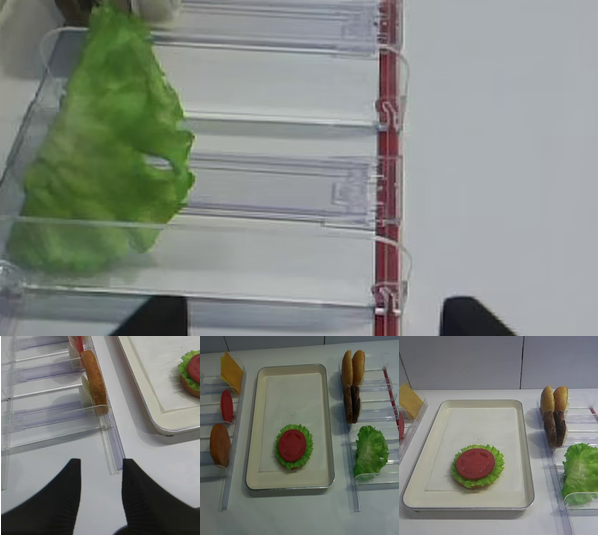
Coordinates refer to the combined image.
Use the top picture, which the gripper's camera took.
Estimate the distance between the camera and the lettuce leaf at column 102, row 155. Answer in centimeters. Answer: 29.2 centimeters
For my lab report, what is the width of the lettuce leaf at column 102, row 155 (centimeters)? Answer: 6.3 centimeters
